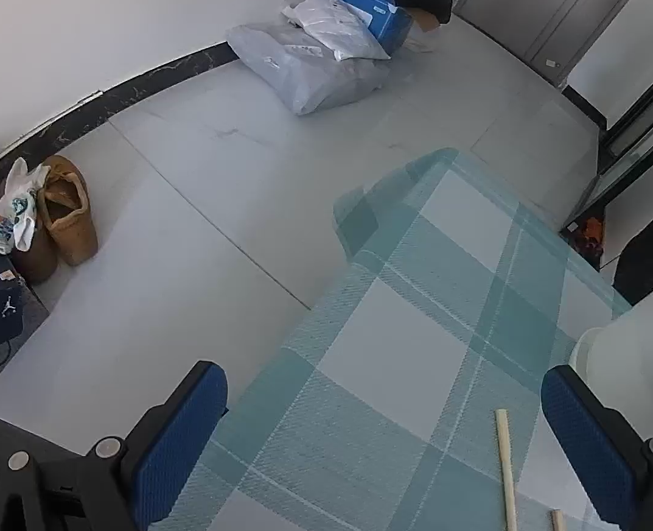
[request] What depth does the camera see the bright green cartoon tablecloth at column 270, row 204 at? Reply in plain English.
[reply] I don't see any bright green cartoon tablecloth in this image.
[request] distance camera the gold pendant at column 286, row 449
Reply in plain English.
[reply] I can't answer that: there isn't a gold pendant in the photo.
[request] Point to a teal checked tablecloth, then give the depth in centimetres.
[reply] column 394, row 336, 21.1 centimetres
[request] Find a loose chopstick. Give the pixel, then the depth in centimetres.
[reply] column 510, row 513, 16.7 centimetres
